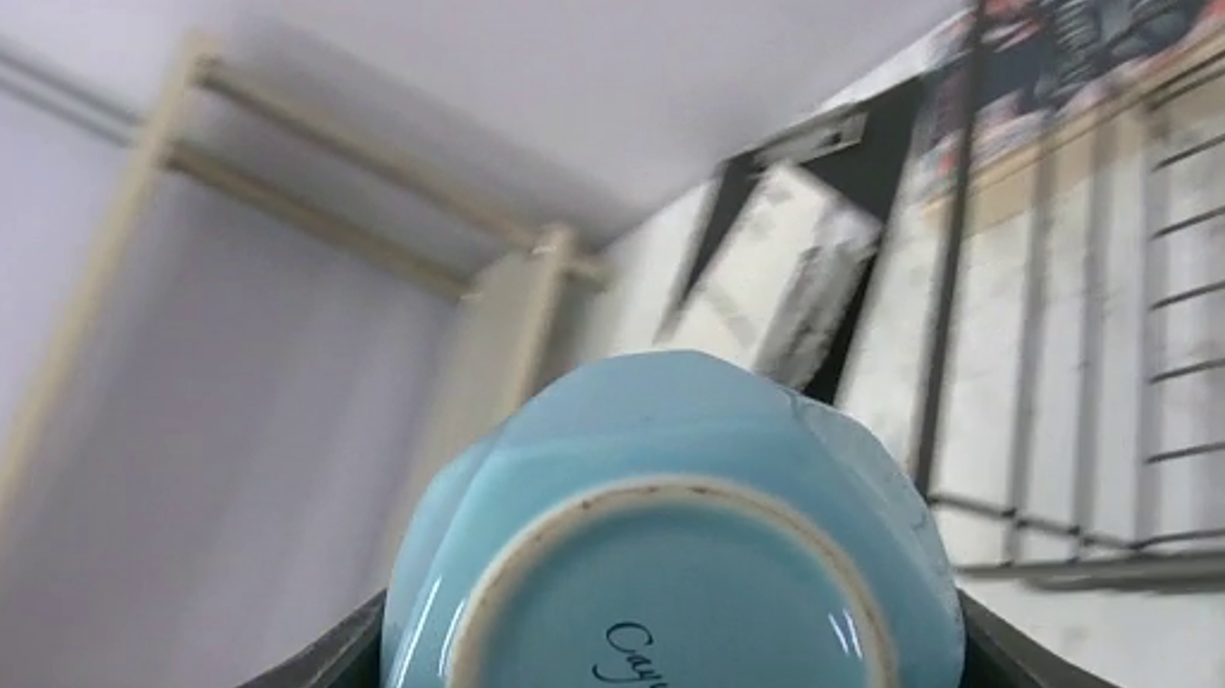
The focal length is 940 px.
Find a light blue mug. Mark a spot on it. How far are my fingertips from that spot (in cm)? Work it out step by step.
Where the fingertips would meet: pixel (683, 605), depth ≈ 14.9 cm
Light blue mug: pixel (676, 634), depth ≈ 9.4 cm
Forward = object depth - fingertip depth = 9.4 - 14.9 = -5.5 cm
Right of the fingertips ≈ 0.0 cm
Down from the fingertips ≈ -0.5 cm
Distance = sqrt(forward^2 + right^2 + down^2) = sqrt((-5.5)^2 + 0.0^2 + (-0.5)^2) = 5.5 cm
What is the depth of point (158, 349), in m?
0.772
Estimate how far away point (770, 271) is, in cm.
60.7
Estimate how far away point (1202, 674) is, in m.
0.302
